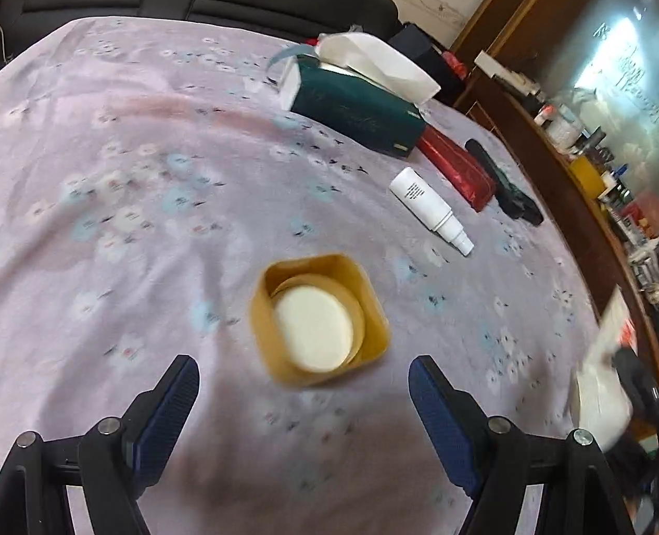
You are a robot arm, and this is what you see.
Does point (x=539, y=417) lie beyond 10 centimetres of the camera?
Yes.
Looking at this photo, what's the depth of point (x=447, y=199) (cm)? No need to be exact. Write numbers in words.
Thirty-four centimetres.
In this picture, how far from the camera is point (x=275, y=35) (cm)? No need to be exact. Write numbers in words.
Ninety-nine centimetres.
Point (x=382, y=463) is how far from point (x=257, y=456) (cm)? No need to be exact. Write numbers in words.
Seven centimetres.
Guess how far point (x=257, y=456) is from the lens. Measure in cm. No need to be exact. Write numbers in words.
Fourteen centimetres.
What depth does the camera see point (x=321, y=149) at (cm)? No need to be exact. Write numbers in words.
Twenty-seven centimetres.
